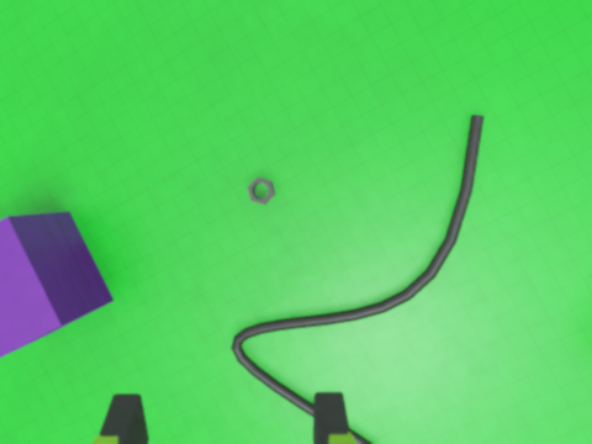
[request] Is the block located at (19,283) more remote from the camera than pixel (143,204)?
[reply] No
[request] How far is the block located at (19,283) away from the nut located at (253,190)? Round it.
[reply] 12 cm
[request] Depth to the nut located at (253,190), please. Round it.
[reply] 26 cm
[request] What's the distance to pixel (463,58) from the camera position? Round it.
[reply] 25 cm
